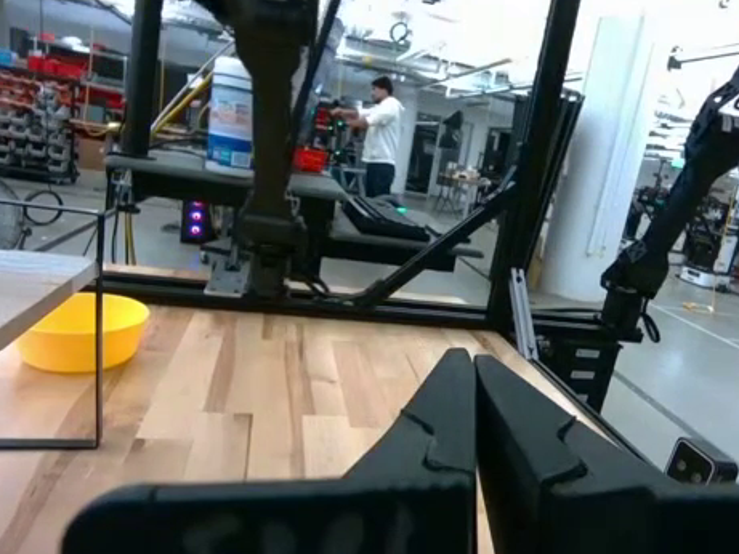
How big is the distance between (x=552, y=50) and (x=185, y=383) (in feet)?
2.134

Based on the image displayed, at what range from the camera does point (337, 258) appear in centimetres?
117.6

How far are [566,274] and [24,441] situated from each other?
346.7 cm

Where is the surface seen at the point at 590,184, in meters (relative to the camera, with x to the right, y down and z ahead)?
(1.494, -0.624, 3.358)

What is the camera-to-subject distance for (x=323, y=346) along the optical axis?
68.1cm

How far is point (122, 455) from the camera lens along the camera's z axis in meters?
0.409

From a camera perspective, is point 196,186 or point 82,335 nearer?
point 82,335

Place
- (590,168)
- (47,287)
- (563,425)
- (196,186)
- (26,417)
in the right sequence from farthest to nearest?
1. (590,168)
2. (196,186)
3. (26,417)
4. (47,287)
5. (563,425)

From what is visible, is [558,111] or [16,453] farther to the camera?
[558,111]

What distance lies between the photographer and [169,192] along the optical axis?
3.520 ft

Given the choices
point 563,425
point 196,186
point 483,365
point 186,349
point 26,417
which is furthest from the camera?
point 196,186

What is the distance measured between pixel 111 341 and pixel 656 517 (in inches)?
23.08

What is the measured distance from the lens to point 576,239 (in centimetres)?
341.8

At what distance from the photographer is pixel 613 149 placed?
128.91 inches

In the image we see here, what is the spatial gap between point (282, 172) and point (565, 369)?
553mm

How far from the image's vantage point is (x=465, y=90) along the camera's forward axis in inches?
167.31

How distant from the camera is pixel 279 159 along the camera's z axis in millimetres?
664

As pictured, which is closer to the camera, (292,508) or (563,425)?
(292,508)

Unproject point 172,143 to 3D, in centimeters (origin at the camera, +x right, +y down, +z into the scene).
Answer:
(-43.2, -29.7, 121.1)

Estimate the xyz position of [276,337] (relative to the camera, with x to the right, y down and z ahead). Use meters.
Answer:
(-0.118, 0.078, 0.691)

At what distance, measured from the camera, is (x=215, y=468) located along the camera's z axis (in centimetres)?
41.4

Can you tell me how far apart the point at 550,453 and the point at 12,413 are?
50.2 centimetres

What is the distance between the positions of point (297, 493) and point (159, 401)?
1.655 feet
